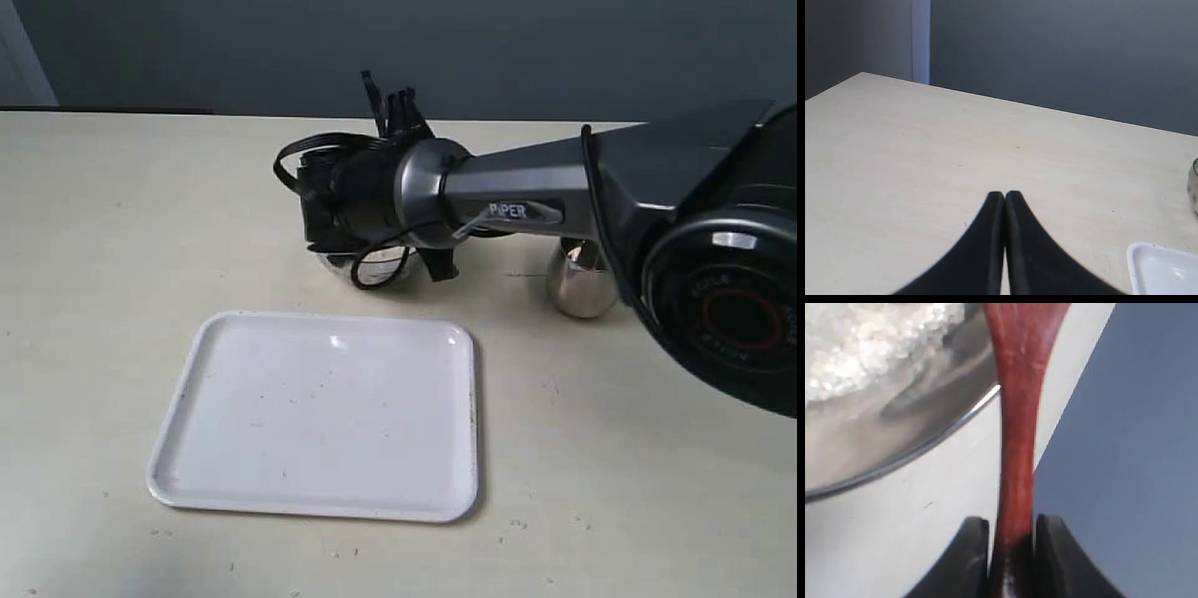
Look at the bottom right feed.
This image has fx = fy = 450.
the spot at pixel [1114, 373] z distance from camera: 40 centimetres
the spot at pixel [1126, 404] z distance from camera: 40 centimetres
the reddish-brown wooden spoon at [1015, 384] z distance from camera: 9 centimetres
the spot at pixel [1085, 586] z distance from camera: 8 centimetres
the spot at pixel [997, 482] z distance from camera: 41 centimetres
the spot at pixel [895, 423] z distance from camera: 12 centimetres
